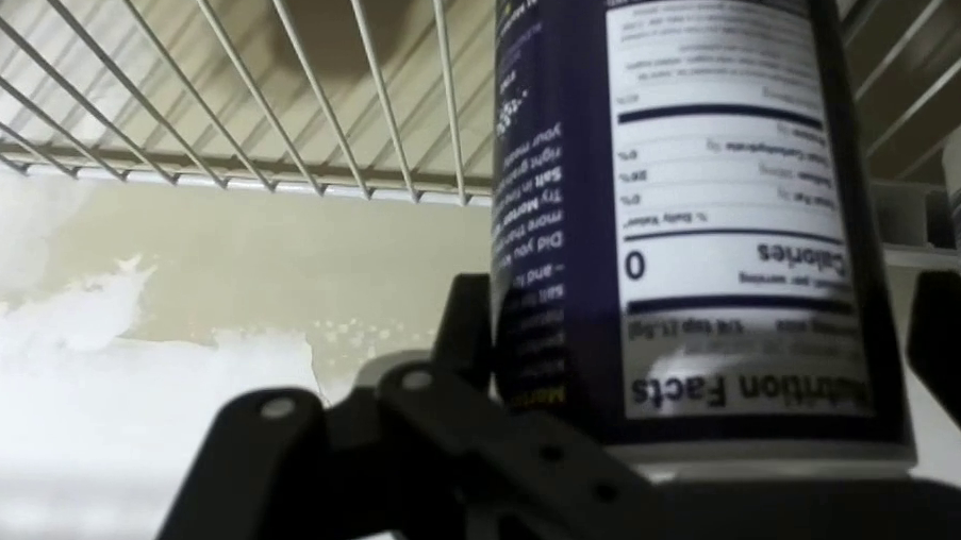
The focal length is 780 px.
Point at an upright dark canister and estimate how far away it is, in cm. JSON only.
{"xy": [673, 154], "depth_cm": 13.1}
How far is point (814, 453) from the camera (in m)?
0.115
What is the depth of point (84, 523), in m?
0.377
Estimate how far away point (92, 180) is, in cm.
42.0
